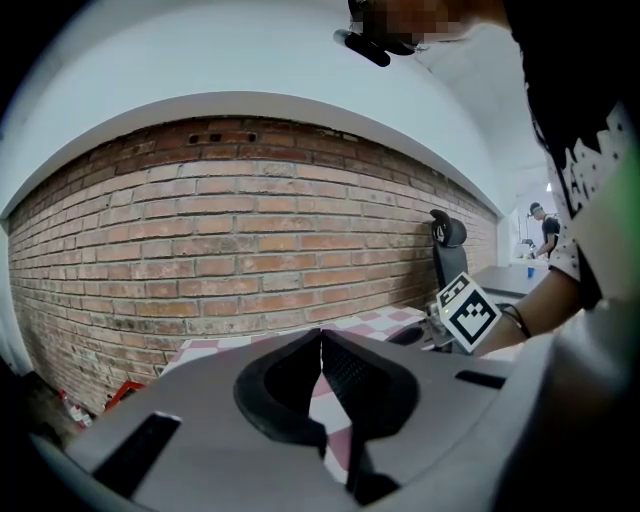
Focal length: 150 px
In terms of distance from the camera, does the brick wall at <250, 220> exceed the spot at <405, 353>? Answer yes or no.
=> yes
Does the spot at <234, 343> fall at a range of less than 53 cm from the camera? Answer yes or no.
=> yes
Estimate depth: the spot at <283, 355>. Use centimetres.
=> The camera is 6.9 cm from the spot at <283, 355>.
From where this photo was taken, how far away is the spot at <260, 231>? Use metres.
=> The depth is 0.417 m.
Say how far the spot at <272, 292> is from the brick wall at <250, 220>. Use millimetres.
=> Approximately 221 mm.
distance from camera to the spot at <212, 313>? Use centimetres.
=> It's roughly 37.2 cm from the lens.
